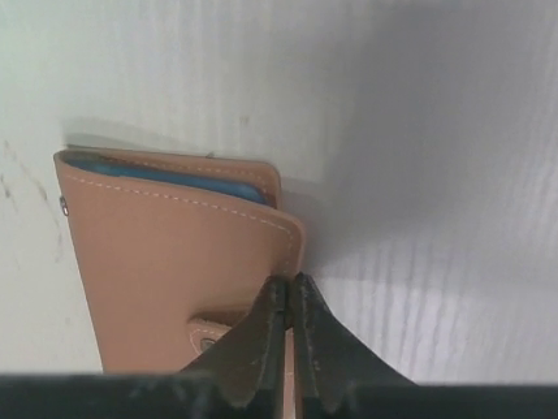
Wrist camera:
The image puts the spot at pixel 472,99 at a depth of 5 in.
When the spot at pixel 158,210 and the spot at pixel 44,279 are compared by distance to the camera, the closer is the spot at pixel 158,210.
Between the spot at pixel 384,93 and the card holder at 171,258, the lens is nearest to the spot at pixel 384,93.
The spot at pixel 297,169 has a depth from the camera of 6 in.
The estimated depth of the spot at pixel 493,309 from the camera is 6 in.
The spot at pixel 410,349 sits 7 in from the camera.
